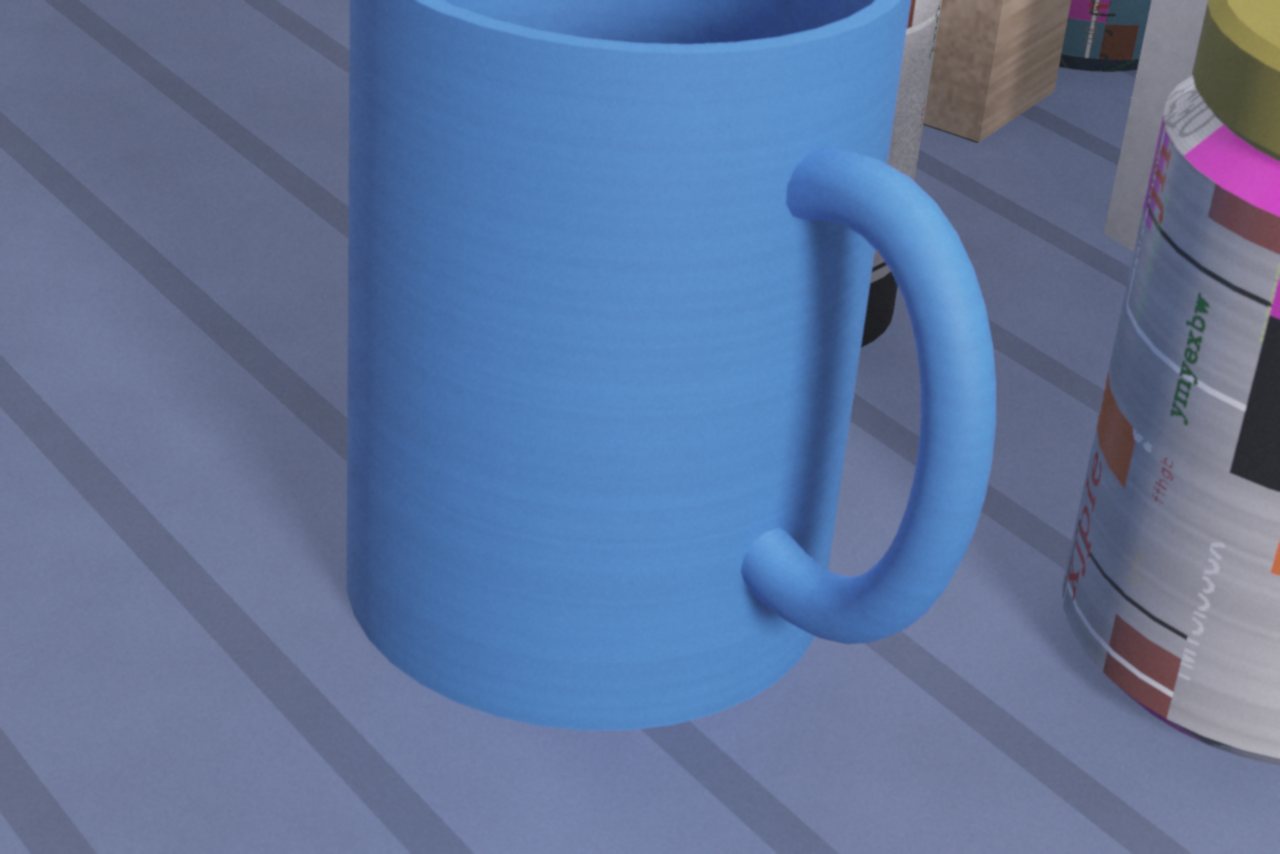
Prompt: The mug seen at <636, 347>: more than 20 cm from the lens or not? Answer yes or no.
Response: yes

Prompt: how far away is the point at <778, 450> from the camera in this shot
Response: 33.3 cm

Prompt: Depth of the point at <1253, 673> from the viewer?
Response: 34.1 cm

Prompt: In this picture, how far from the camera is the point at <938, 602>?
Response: 38.5 cm

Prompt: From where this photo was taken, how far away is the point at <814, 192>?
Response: 30.4 cm

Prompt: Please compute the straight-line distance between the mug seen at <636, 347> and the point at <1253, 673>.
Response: 10.8 cm

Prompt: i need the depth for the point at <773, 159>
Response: 30.4 cm

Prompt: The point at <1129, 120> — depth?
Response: 49.4 cm

